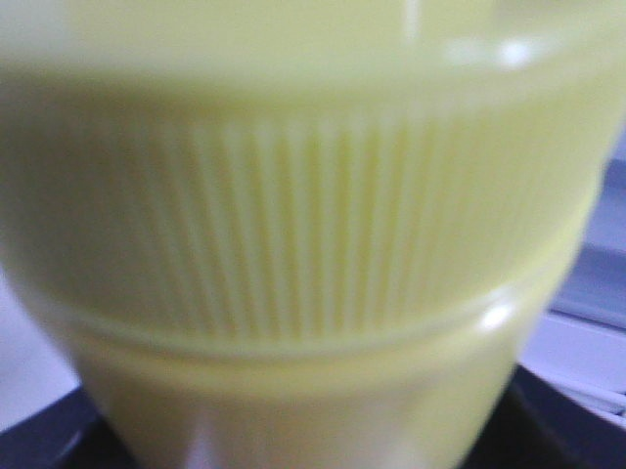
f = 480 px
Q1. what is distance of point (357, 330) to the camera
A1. 8.4 cm

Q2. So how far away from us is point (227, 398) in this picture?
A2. 7.6 cm

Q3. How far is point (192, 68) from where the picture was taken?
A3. 8.3 cm

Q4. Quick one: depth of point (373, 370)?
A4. 8.1 cm

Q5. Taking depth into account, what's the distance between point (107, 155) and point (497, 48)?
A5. 9.5 cm

